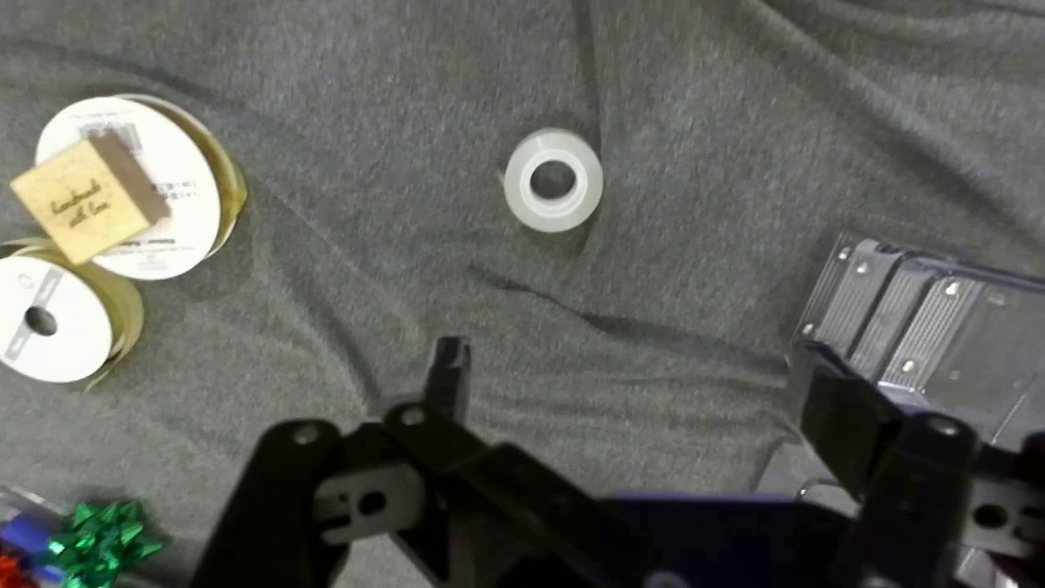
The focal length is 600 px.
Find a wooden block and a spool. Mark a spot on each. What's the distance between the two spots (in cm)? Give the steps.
Wooden block: at (77, 203), depth ≈ 32.6 cm
Spool: at (188, 196), depth ≈ 33.9 cm
Gap across the image ≈ 5.4 cm
Depth gap = 33.9 − 32.6 = 1.3 cm
Straight-line distance = √(gap across the image² + depth gap²) = √(5.4² + 1.3²) = 5.6 cm
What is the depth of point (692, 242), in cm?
35.6
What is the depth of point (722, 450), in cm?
41.5
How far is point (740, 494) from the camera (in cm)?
42.9
